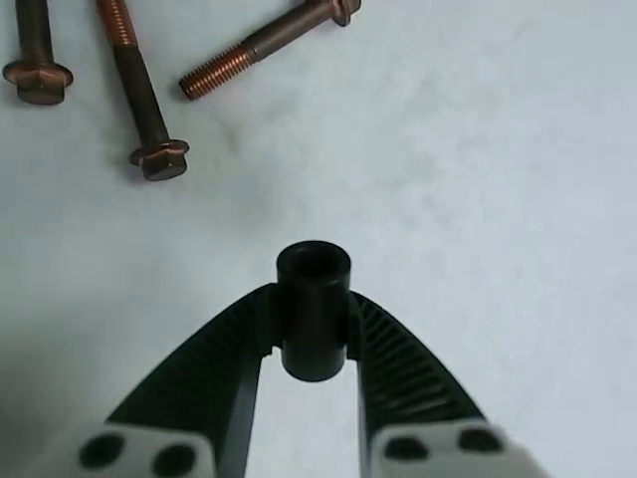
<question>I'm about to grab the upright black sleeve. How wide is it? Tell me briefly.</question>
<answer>I'd estimate 2.1 cm.</answer>
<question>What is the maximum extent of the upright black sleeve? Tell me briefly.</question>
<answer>I'd put the upright black sleeve at 4.1 cm.</answer>
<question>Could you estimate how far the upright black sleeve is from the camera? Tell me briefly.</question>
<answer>Roughly 11.3 cm from the viewpoint.</answer>
